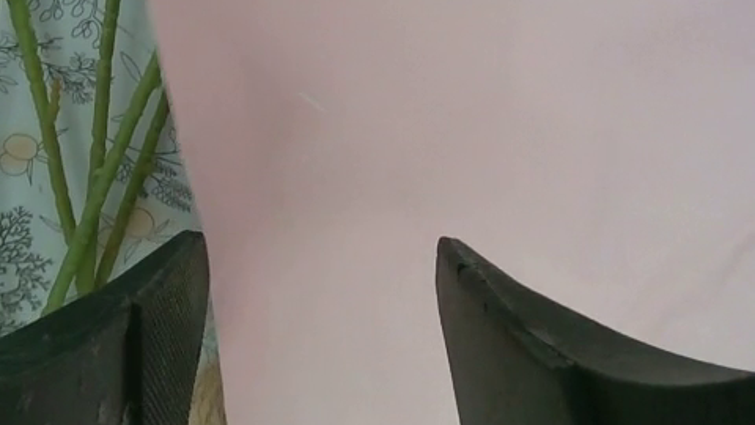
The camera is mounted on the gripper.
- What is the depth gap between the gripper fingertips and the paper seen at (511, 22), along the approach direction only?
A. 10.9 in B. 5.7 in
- B.
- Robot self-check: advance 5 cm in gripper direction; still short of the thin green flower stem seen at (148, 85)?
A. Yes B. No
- A.
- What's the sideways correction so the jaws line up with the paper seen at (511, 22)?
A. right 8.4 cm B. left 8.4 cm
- A.
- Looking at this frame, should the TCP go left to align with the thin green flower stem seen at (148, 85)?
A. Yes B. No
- A.
